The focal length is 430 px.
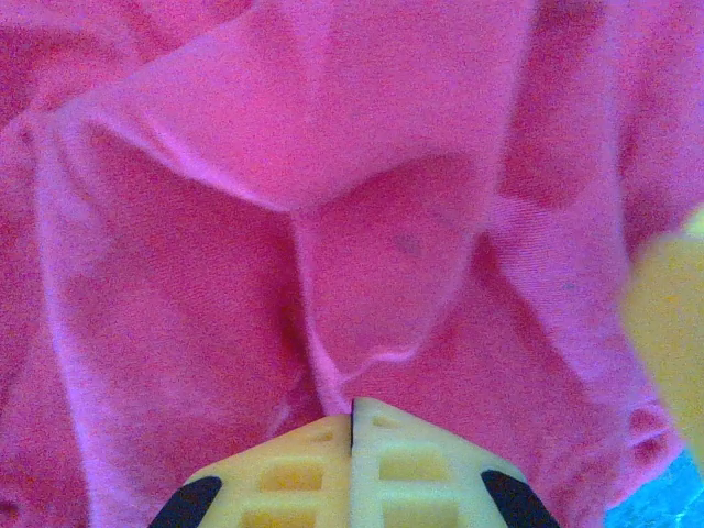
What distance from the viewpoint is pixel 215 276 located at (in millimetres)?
129

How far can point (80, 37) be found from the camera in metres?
0.122

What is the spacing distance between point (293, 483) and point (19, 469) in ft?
0.371

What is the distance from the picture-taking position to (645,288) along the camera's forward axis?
7.0 centimetres

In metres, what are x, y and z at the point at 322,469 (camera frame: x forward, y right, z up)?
(0.069, -0.004, -0.033)

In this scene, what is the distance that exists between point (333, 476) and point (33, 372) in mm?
115

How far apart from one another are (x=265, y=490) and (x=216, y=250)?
78 mm

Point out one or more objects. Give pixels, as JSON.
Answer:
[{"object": "crimson t-shirt", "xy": [330, 164]}]

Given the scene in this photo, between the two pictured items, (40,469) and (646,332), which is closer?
(646,332)

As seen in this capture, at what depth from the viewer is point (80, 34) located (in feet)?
0.399

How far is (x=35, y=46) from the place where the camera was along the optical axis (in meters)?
0.120

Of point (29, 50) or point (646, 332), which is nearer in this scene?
point (646, 332)

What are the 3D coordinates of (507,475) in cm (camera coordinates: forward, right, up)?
(6.3, 2.4, -3.1)

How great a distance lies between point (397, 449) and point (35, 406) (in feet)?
0.398

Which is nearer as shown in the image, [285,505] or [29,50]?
[285,505]

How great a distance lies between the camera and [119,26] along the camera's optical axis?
0.406 feet

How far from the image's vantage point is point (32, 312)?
0.130 metres

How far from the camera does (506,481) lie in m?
0.061
